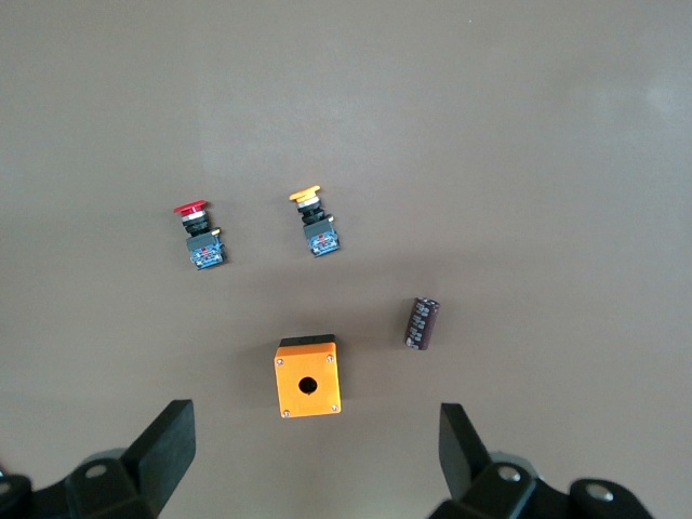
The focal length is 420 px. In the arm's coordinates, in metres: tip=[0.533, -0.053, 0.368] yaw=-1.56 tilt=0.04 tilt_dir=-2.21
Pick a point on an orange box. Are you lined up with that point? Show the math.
Orange box: pixel (308, 376)
Spot straight below the gripper: (328, 268)
Offset right in the image ≈ -0.026 m
Offset up in the image ≈ -0.120 m
Image right, in the arm's axes = (cos(yaw), sin(yaw)) = (cos(-1.56), sin(-1.56)) = (0.011, -1.000)
Image up, in the arm's axes = (-sin(yaw), cos(yaw)) = (1.000, 0.011)
Move = offset right × image right + offset up × image up = -0.026 × (0.011, -1.000) + (-0.120) × (1.000, 0.011) = (-0.120, 0.025) m
Goal = tip + move = (0.533, -0.053) + (-0.120, 0.025) = (0.413, -0.028) m
Length of the move = √((-0.120)² + 0.025²) = 0.123 m
Lined up (within 0.02 m)? 0.123 ≥ 0.02, so no
